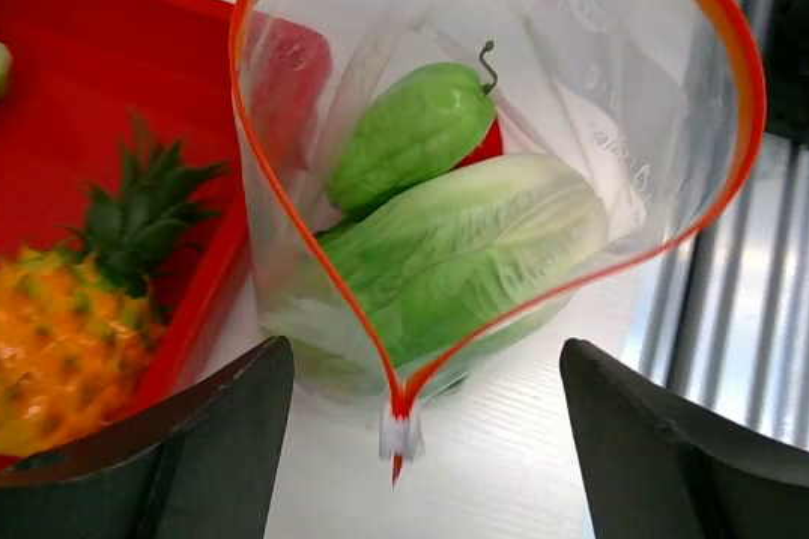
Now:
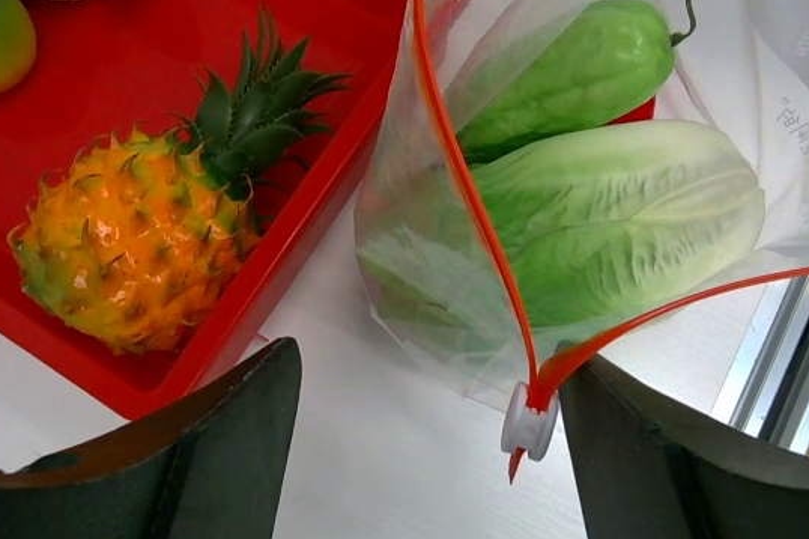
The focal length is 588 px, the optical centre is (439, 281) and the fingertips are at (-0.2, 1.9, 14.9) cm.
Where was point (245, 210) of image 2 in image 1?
[147, 304]
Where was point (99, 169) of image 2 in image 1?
out of view
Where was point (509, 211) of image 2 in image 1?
[385, 259]
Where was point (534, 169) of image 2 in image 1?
[402, 218]
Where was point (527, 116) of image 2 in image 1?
[383, 175]
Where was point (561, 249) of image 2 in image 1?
[435, 283]
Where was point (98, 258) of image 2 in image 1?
[4, 380]
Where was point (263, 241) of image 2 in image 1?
[171, 329]
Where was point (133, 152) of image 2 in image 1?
[24, 271]
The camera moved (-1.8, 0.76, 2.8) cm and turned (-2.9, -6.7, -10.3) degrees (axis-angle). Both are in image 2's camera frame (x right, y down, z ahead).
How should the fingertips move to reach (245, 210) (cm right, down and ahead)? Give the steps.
In image 1: (147, 304)
Lens distortion: small
Corrected for the turn = (147, 304) rotated by (2.9, 6.7, 10.3) degrees = (231, 230)
Parallax in y = 230 − 210 = 20 px
Pixels from centre = 230 − 281 = -51 px
Depth = (focal length × move down − pixels from centre × move ahead) / parallax = (588 × 0.76 − (-51) × 2.8) / 20 = (446.88 − (-142.8)) / 20 = 589.68 / 20 = 29.5 cm
Right of the camera = (x − centre x) × depth / focal length = (245 − 439) × 29.5 / 588 = -9.7 cm
Down from the camera = (y − centre y) × depth / focal length = (210 − 281) × 29.5 / 588 = -3.6 cm
Offset = (right, down, depth) − fingertips = (-9.7, -3.6, 29.5) − (-0.2, 1.9, 14.9) = (-9.5, -5.5, 14.6) cm
Is that point where the fingertips would close? no
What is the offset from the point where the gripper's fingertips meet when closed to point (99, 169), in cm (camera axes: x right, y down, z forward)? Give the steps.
In image 1: out of view, so can't triangulate
Depth ≈ 26.2 cm
Right of the camera ≈ -15.3 cm
Down from the camera ≈ -5.0 cm
Offset = (right, down, depth) − fingertips = (-15.3, -5.0, 26.2) − (-0.2, 1.9, 14.9) = (-15.1, -6.9, 11.3) cm
Is that point where the fingertips would close? no
